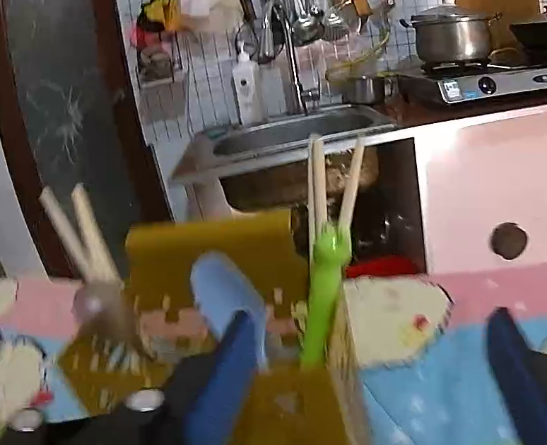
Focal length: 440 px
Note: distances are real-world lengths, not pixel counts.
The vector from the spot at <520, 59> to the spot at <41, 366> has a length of 153.0 cm.
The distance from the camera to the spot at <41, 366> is 40.9 cm.
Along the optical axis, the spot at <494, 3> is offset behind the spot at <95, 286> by 113.7 cm.
